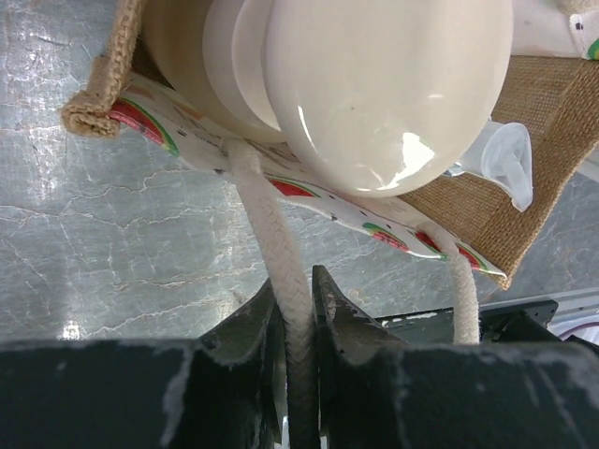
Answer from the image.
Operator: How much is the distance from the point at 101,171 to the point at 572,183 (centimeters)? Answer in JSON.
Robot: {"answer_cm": 51.7}
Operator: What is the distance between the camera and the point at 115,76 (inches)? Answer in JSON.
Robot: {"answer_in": 3.6}
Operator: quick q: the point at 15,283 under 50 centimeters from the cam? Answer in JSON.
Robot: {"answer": true}
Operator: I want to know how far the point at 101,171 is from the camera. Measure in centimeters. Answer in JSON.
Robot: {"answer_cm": 23.5}
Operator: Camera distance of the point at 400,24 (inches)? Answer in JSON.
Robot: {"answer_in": 2.4}
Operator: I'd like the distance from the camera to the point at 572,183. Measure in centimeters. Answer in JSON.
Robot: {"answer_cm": 45.4}
